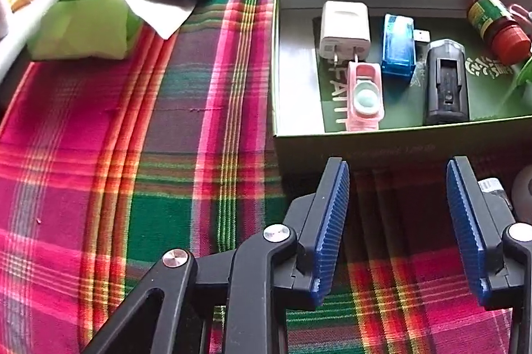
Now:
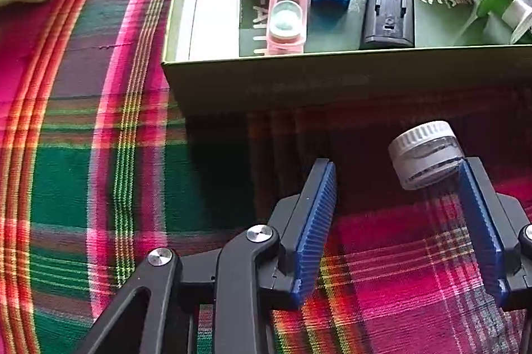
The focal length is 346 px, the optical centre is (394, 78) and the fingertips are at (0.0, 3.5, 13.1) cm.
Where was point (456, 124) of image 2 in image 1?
[504, 180]
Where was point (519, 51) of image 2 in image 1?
out of view
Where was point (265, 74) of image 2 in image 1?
[353, 145]
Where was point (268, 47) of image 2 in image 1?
[349, 118]
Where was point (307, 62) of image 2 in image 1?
[387, 136]
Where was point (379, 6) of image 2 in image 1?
[439, 84]
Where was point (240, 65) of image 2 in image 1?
[334, 138]
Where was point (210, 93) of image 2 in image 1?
[307, 159]
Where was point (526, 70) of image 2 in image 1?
out of view
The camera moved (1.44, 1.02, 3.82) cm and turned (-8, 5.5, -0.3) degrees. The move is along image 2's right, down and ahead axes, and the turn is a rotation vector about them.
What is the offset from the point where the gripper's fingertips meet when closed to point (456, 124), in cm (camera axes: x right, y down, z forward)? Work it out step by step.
Same point in image 1: (504, 180)
Lens distortion: small
Corrected for the turn = (504, 180) rotated by (8, -5.5, 0.3) degrees = (465, 128)
Disparity in x = 465 - 456 = 9 px, too small to triangulate
Depth by eye ~ 16.4 cm
Right of the camera = (x - centre x) * depth / focal length = (456 - 394) * 16.4 / 346 = 2.9 cm
Down from the camera = (y - centre y) * depth / focal length = (124 - 78) * 16.4 / 346 = 2.2 cm
Offset = (right, down, depth) - fingertips = (2.9, 2.2, 16.4) - (0.0, 3.5, 13.1) = (2.9, -1.3, 3.3) cm
Would closing now pinch that exact spot? no
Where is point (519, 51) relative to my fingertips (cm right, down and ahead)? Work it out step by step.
Same point in image 1: out of view, so can't triangulate
Depth by eye ~ 15.8 cm
Right of the camera ~ 6.0 cm
Down from the camera ~ -1.3 cm
Offset = (right, down, depth) - fingertips = (6.0, -1.3, 15.8) - (0.0, 3.5, 13.1) = (6.0, -4.8, 2.7) cm
Would closing now pinch that exact spot? no
